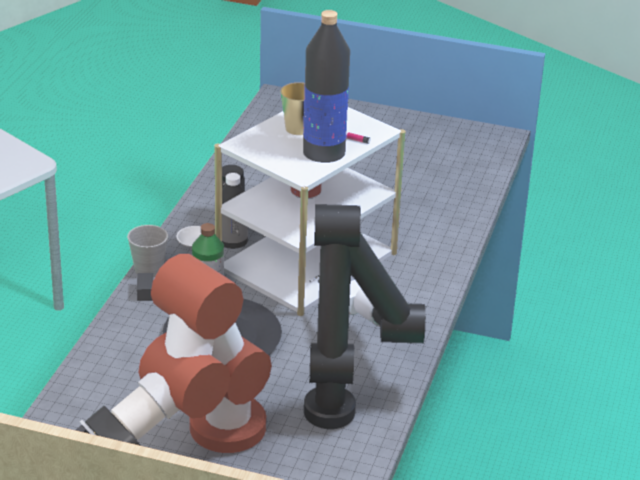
How far off is the cup at pixel (293, 107) from whoever took this picture?
Approximately 3.33 meters

depth from camera for the block at pixel (144, 286)
Approximately 3.39 meters

How far back from the lens is the bottle at pixel (326, 93)?
Approximately 3.20 meters

Point (366, 236) further away than point (215, 339)? (yes/no)
Yes

How far off is point (366, 236) from the cup at pixel (293, 107)?
Approximately 0.41 meters

Looking at this photo, what's the depth of point (182, 436)?
Approximately 3.04 meters

